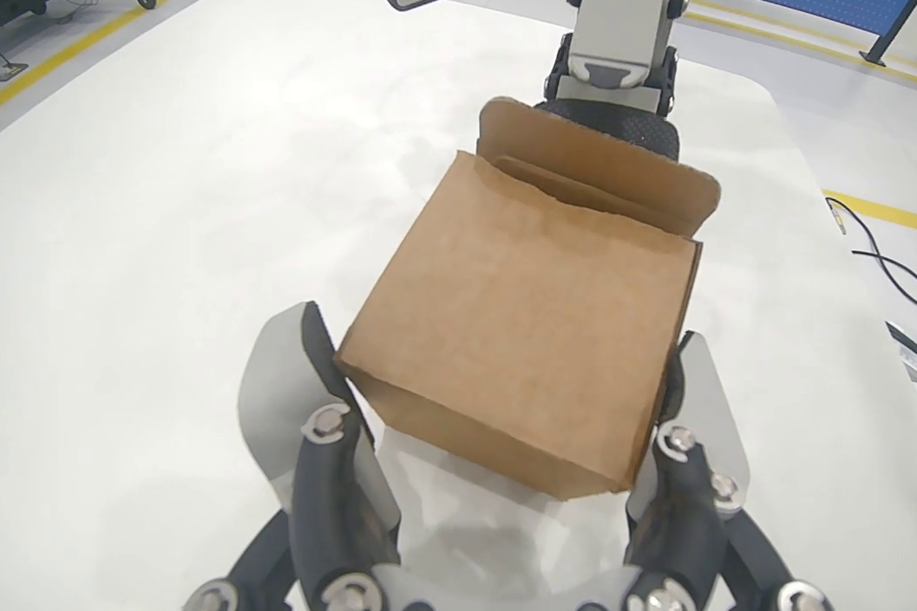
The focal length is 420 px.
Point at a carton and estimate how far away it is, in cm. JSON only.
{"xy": [528, 334], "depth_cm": 10.5}
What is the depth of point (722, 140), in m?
0.36
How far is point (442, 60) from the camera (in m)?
0.36
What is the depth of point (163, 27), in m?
0.34
